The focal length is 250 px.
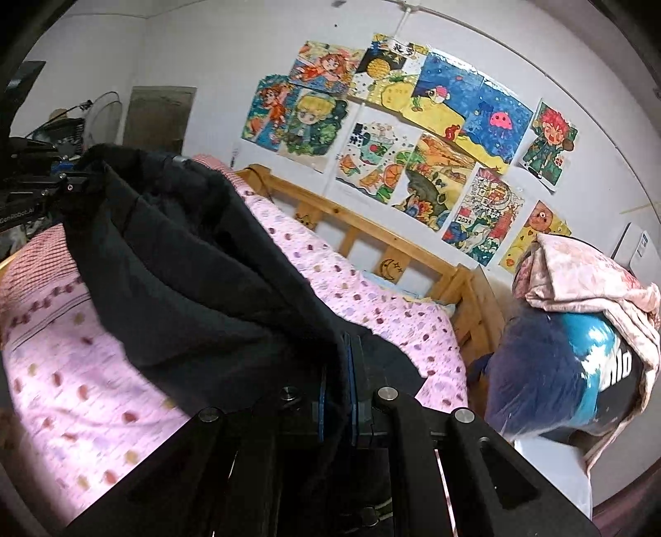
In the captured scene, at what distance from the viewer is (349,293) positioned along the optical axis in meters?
0.63

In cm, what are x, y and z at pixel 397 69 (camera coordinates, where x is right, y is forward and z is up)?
(26.6, 75.1, 85.7)

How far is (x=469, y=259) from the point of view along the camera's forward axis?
1.04 metres

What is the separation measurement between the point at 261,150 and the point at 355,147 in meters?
0.47

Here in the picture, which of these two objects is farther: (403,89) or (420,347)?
(403,89)

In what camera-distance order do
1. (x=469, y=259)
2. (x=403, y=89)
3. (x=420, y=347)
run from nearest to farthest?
(x=420, y=347), (x=403, y=89), (x=469, y=259)

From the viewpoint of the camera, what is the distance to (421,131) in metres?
0.86

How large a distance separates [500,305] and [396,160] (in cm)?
69.5

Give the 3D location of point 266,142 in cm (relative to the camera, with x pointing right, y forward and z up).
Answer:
(-31.9, 108.5, 66.7)

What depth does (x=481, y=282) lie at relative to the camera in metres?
0.89

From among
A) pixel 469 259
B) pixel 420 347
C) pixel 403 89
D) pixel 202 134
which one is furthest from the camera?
pixel 202 134

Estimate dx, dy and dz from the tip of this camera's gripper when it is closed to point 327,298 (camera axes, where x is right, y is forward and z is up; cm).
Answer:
(-1.1, 46.7, -0.9)

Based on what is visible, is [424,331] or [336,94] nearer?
[424,331]

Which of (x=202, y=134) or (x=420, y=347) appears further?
(x=202, y=134)

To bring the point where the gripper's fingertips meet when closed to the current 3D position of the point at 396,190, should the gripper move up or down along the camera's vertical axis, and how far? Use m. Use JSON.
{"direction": "up", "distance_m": 0.415}

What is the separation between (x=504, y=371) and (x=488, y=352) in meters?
0.23

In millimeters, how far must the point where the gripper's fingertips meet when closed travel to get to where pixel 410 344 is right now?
479

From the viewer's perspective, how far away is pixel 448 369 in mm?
517

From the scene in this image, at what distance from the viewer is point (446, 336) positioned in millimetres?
620

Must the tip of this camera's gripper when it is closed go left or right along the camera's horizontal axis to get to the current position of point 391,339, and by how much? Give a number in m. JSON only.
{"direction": "right", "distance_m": 0.134}

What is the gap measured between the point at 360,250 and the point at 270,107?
0.83 meters

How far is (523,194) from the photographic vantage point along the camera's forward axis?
0.82 m

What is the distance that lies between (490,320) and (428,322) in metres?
0.27

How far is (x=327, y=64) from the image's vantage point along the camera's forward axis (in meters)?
0.82

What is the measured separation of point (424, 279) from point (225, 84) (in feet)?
4.78

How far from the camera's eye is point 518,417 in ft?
1.05

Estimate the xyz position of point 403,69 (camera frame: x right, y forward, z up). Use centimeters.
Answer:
(29.1, 74.5, 85.4)
